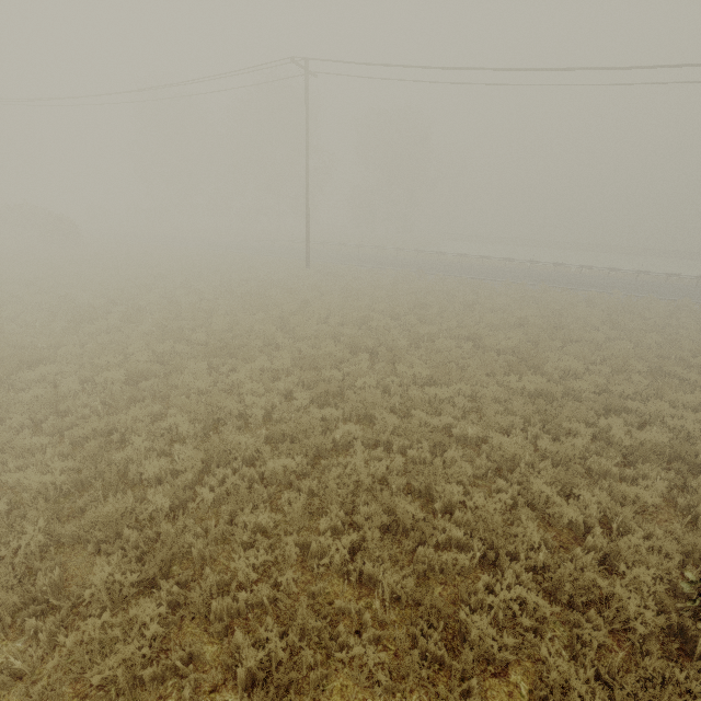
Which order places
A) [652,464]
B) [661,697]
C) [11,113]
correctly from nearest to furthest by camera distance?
[661,697]
[652,464]
[11,113]

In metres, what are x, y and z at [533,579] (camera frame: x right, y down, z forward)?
(2.54, 3.17, 4.85)

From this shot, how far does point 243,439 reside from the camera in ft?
22.5

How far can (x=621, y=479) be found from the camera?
23.2ft

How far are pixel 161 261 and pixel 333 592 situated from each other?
25.5m

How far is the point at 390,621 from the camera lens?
446 centimetres

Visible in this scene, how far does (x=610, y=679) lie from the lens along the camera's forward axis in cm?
384

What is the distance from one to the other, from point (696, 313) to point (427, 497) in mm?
21320

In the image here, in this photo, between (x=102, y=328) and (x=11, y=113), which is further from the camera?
(x=11, y=113)

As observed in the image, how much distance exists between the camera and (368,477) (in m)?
6.52

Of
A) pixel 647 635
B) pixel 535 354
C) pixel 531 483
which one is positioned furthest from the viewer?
pixel 535 354

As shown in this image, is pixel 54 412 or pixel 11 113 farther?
pixel 11 113

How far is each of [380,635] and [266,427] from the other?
4856 millimetres

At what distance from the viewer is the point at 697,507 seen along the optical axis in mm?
6184

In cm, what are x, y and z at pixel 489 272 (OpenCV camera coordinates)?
(1091, -617, 2759)

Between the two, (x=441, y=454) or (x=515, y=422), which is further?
(x=515, y=422)

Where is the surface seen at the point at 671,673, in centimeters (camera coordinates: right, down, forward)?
(377, 378, 411)

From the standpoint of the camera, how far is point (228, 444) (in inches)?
258

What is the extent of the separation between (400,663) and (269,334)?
32.8ft

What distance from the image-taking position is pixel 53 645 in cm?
403
